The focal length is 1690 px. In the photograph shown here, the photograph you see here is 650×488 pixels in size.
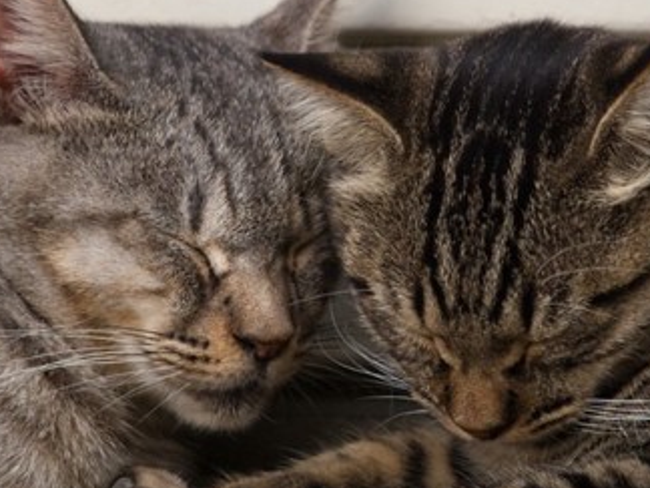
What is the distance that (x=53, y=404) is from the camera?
11.3ft

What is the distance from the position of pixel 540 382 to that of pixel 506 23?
113cm

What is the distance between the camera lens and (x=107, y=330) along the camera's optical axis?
341 cm

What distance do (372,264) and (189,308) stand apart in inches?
14.5

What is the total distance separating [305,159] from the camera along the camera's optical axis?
11.5 feet

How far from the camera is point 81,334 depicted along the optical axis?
3.42 m

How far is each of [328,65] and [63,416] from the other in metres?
0.90

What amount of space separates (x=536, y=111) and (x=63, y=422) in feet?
3.77

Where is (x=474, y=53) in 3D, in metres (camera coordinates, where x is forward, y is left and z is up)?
(3.41, -0.30, 0.39)

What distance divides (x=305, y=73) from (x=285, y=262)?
1.60 feet

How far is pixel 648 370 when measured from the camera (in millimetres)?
3234

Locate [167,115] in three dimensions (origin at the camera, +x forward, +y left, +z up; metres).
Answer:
(3.47, 0.32, 0.26)

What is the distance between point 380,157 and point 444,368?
43 cm

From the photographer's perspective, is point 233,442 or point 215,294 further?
point 233,442

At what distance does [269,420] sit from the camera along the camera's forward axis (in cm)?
407

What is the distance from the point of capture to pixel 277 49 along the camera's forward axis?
3.74 m

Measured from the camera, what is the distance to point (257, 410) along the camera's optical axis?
3497 millimetres

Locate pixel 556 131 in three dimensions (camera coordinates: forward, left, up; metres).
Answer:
(3.15, -0.44, 0.21)

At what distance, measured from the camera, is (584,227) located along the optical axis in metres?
3.13
